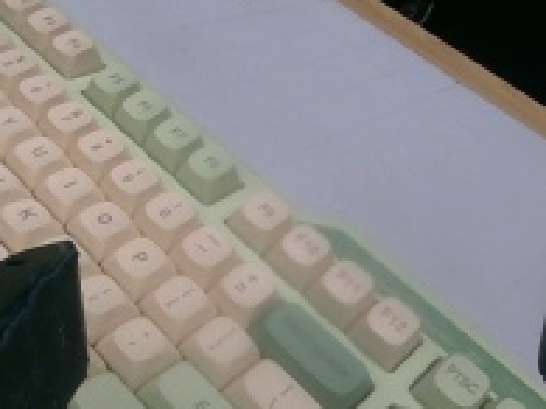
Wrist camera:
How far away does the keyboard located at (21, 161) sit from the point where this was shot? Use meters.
0.206
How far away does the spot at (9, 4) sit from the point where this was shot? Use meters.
0.266
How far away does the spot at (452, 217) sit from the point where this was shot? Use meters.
0.309
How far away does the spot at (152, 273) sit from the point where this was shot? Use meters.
0.184
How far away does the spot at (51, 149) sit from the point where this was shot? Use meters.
0.211
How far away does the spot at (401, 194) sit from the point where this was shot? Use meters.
0.311
